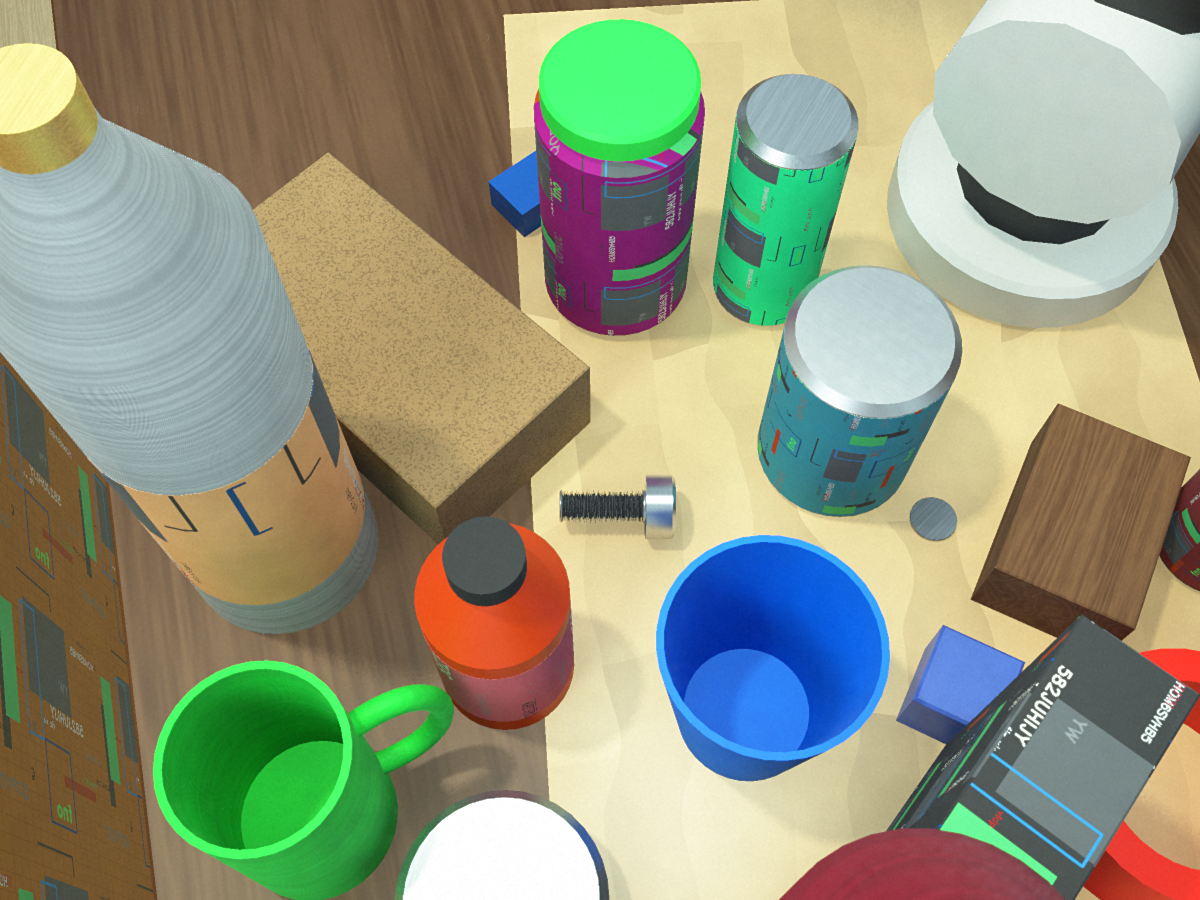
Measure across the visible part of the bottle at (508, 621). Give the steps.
Actual size ≈ 5.7 cm
Endpoints: (421, 627), (571, 618)
Size in the image = √((571 − 421)² + (627 − 618)²) = 150 px
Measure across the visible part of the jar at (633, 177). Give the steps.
Actual size ≈ 7.0 cm
Endpoints: (538, 177), (697, 177)
Size in the image = 697 − 538 = 159 px
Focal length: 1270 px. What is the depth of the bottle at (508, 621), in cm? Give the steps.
Distance from the camera = focal length × actual size ÷ size in the image = 1270 × 5.7 ÷ 150 = 48.3 cm
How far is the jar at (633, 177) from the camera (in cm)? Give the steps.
Distance from the camera = focal length × actual size ÷ size in the image = 1270 × 7.0 ÷ 159 = 55.9 cm
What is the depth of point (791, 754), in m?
0.46
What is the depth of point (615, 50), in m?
0.54
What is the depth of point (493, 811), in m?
0.52
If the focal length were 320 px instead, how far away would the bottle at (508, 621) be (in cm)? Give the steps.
Distance from the camera = focal length × actual size ÷ size in the image = 320 × 5.7 ÷ 150 = 12.2 cm
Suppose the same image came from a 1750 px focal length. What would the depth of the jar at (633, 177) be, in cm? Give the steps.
Distance from the camera = focal length × actual size ÷ size in the image = 1750 × 7.0 ÷ 159 = 77.0 cm
